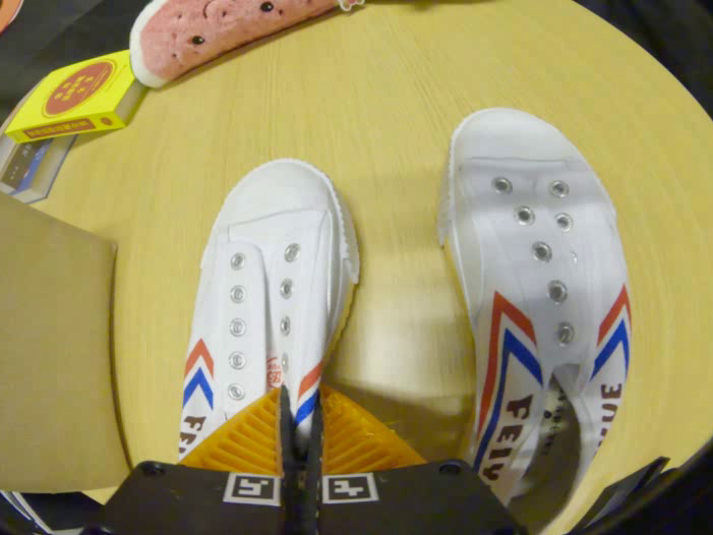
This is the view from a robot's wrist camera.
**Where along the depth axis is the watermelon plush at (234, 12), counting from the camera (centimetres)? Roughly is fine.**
22 centimetres.

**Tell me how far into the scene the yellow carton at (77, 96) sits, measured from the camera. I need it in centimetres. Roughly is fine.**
27 centimetres.

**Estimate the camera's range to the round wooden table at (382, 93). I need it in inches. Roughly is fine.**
9 inches.

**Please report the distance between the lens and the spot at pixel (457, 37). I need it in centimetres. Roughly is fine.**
23 centimetres.

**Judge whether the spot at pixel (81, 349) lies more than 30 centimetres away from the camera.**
No.

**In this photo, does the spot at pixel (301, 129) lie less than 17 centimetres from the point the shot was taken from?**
No.

